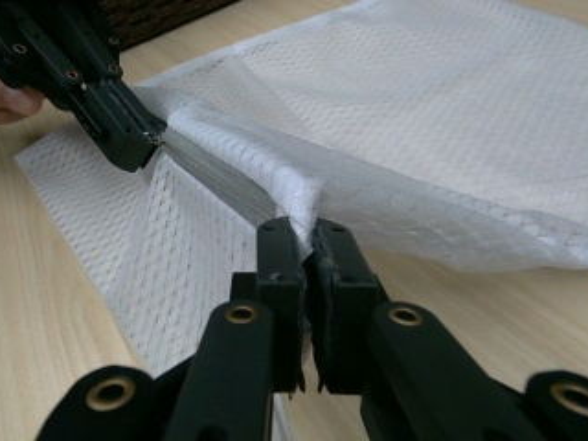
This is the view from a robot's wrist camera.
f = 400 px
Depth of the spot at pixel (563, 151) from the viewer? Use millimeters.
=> 217
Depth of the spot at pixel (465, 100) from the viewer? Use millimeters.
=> 253
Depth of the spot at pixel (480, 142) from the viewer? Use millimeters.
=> 228
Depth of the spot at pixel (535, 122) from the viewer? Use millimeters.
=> 233
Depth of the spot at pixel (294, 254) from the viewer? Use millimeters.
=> 86
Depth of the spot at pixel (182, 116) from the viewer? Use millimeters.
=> 193
